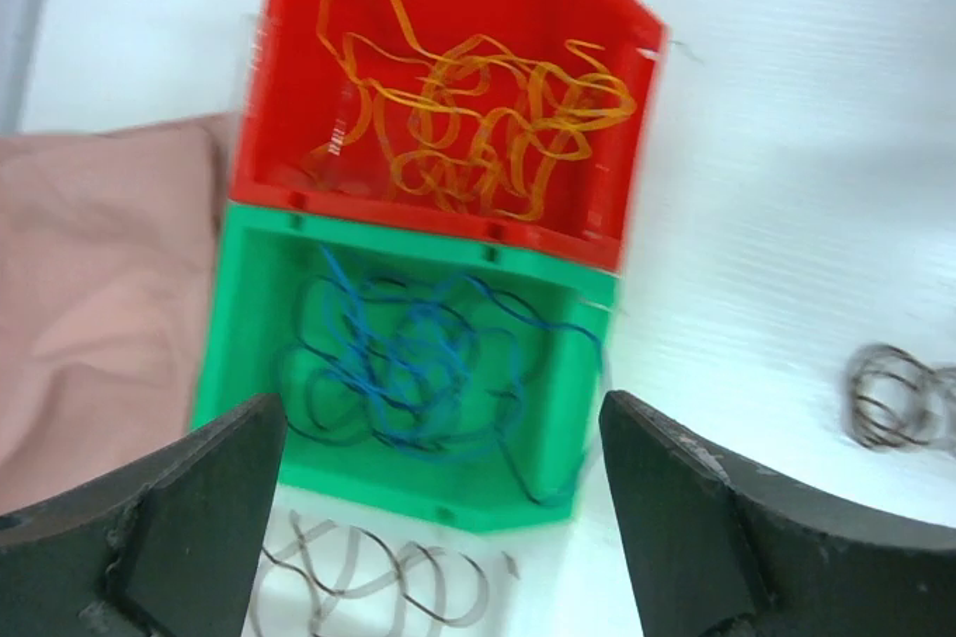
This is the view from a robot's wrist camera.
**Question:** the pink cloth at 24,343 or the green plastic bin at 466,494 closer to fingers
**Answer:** green plastic bin

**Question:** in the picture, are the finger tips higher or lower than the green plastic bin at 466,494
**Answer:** higher

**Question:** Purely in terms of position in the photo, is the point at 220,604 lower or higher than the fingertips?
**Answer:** lower

